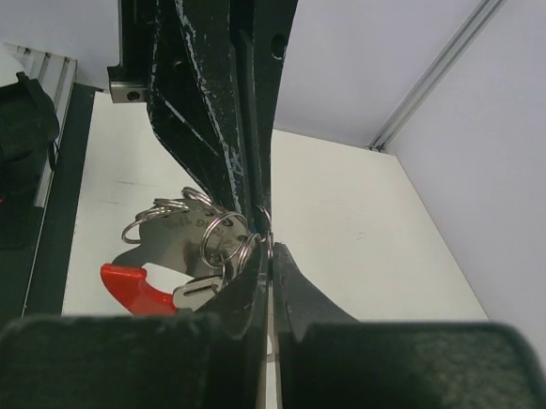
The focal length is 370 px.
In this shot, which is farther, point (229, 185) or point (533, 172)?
point (533, 172)

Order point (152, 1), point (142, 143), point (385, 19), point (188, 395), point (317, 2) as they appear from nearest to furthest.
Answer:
point (188, 395) < point (152, 1) < point (142, 143) < point (317, 2) < point (385, 19)

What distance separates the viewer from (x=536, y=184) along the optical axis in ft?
2.032

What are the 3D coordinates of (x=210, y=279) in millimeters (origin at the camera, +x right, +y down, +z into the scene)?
(-28, 34, 166)

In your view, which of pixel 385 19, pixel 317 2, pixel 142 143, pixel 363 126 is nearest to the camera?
pixel 142 143

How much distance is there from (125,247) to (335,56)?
56.9cm

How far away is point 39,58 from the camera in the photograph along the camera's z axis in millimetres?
632

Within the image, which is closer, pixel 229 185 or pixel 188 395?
pixel 188 395

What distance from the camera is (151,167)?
580 millimetres

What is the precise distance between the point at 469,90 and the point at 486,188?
21.3 centimetres

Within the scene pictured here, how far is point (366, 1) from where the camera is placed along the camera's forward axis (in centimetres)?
69.2

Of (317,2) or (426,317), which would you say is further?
(317,2)

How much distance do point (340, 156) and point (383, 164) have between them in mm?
125

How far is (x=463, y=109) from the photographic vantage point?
765mm

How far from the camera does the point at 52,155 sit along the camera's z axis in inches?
19.67

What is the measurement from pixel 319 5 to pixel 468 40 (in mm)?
339

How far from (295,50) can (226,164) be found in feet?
2.177

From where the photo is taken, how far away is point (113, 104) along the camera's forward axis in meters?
0.638

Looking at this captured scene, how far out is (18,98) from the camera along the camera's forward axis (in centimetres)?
37.2

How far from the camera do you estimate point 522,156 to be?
0.646m

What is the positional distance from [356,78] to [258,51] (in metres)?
0.731

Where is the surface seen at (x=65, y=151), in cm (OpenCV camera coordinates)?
(-30.4, -7.8, 53.5)

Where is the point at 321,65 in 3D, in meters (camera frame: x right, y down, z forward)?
(0.103, -0.294, 0.776)
